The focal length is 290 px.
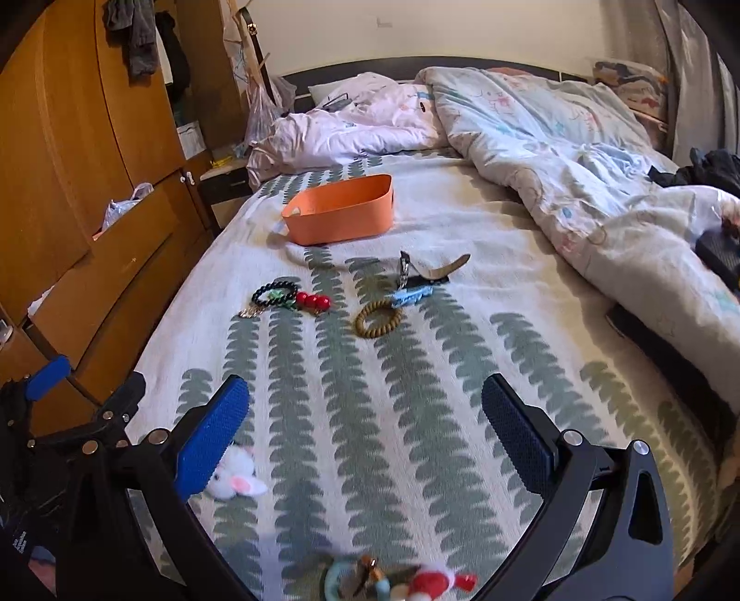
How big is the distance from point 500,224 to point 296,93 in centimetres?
143.5

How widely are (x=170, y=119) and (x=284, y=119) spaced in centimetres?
83.7

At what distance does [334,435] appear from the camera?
23.6 cm

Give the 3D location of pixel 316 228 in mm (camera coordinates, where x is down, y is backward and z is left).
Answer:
(-115, -470, 82)

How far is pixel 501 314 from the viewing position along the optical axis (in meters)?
0.294

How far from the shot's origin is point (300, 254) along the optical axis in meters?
0.466

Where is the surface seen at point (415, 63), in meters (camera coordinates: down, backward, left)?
(-1.312, -1.199, -0.279)

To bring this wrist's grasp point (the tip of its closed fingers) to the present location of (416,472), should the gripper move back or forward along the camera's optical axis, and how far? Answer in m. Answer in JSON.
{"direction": "forward", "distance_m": 0.062}

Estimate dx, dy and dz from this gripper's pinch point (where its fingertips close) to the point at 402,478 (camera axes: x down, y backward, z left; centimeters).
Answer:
(10.6, -6.2, -2.8)

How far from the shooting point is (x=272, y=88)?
1085mm

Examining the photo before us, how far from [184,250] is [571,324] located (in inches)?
57.58

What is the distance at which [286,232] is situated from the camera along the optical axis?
543 mm

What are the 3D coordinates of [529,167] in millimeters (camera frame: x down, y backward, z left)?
(-244, -438, -310)

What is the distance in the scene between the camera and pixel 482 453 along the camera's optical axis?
188 mm

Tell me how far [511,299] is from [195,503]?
0.412 meters

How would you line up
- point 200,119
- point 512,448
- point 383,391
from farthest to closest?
point 200,119
point 383,391
point 512,448

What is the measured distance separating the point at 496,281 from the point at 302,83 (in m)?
1.607

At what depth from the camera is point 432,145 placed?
0.859m

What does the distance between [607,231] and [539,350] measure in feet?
0.682

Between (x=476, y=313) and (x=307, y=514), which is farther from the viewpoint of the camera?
(x=476, y=313)

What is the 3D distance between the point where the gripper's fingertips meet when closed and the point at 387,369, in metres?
0.152

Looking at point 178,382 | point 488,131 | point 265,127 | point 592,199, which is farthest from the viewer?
point 265,127

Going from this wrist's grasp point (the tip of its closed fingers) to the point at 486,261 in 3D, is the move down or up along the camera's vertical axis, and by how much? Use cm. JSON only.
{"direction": "up", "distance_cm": 8.6}

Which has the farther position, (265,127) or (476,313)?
(265,127)

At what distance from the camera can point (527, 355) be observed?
9.77 inches

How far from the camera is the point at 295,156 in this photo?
0.843m

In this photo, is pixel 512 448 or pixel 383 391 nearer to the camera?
pixel 512 448
